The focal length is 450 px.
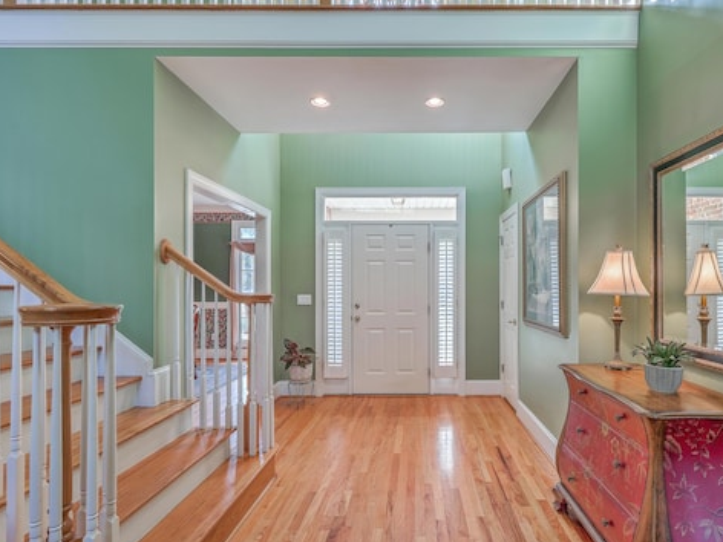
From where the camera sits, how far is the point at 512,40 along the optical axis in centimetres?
269

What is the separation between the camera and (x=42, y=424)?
1.38m

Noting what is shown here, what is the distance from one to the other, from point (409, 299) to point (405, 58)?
2762mm

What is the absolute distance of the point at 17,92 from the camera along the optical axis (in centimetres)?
303

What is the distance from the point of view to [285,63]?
2890 mm

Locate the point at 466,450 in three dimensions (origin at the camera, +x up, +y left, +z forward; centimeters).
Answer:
(-134, -79, 324)

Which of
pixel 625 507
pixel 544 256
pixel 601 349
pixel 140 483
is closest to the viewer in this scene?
pixel 625 507

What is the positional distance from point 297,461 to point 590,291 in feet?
7.40

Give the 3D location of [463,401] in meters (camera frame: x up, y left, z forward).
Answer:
(-1.38, -1.08, 4.60)

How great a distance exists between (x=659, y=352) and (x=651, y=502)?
0.60 meters

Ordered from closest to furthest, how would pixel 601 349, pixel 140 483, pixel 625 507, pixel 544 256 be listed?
pixel 625 507, pixel 140 483, pixel 601 349, pixel 544 256

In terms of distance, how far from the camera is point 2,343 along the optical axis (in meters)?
2.56

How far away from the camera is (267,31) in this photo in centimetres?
285

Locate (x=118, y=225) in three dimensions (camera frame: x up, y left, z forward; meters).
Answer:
(0.26, 1.44, 2.92)

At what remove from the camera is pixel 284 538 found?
7.29 ft

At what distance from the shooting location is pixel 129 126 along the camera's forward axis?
2933 mm

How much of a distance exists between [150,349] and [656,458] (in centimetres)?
268

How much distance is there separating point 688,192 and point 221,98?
9.95ft

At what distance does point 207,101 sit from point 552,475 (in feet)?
11.6

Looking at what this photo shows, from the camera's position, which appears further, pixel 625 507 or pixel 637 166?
pixel 637 166

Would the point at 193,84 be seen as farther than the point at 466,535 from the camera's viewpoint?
Yes

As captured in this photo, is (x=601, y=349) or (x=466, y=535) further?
(x=601, y=349)

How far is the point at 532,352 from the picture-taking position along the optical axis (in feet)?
12.0
